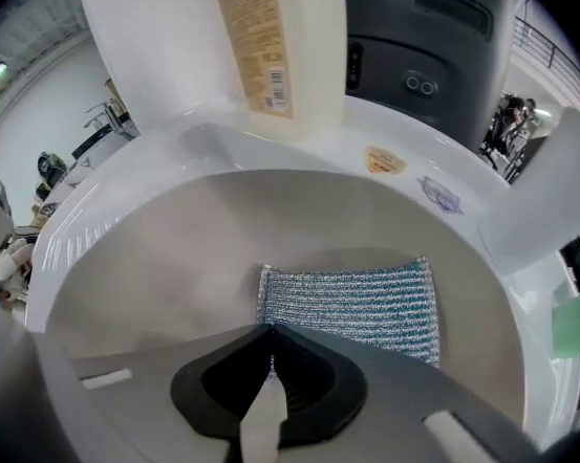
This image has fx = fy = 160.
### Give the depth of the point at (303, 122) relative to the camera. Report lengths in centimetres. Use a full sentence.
The z-distance from the camera to the point at (303, 122) is 12.7 centimetres.

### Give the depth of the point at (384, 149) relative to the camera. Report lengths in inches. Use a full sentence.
The camera is separated from the point at (384, 149) by 5.3 inches.

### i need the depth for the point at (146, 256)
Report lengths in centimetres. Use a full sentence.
The estimated depth of the point at (146, 256) from the camera is 8.9 centimetres.

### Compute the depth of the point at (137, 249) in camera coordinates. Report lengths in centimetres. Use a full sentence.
The point at (137, 249) sits 8.4 centimetres from the camera.

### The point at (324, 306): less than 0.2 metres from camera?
yes

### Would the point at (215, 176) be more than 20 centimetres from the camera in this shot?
no

